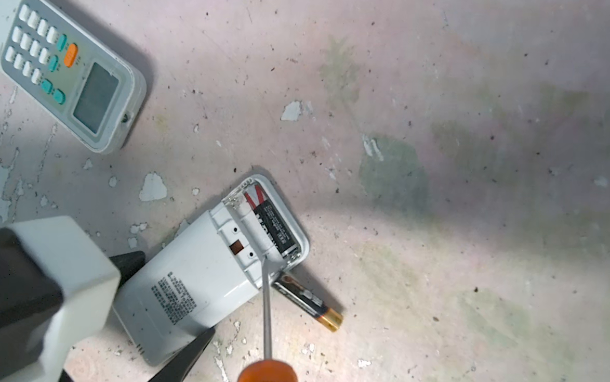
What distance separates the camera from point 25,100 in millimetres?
244

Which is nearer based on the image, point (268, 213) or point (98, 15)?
point (268, 213)

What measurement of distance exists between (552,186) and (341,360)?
0.433 ft

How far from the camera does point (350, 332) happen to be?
195mm

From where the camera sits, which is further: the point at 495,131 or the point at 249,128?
the point at 249,128

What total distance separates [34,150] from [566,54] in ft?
1.057

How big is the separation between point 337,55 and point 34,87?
0.197m

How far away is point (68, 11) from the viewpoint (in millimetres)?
237

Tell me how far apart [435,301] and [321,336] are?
64 mm

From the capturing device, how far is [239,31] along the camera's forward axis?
0.212m

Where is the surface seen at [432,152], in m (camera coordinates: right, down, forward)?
(0.063, -0.017, 0.190)

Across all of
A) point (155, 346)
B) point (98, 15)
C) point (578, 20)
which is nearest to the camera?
point (578, 20)

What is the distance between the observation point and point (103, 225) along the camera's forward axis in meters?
0.229

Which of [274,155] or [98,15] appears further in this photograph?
[98,15]

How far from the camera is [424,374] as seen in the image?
0.187 m

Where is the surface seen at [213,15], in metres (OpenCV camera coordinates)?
(-0.055, -0.095, 0.215)

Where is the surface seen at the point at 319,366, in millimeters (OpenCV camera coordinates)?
(8, 97, 198)

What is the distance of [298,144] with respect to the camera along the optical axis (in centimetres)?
20.4

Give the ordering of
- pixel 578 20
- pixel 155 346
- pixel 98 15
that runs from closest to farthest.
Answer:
pixel 578 20 → pixel 155 346 → pixel 98 15

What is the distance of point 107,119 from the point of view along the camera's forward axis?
0.693 ft

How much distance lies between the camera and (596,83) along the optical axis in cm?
17.8
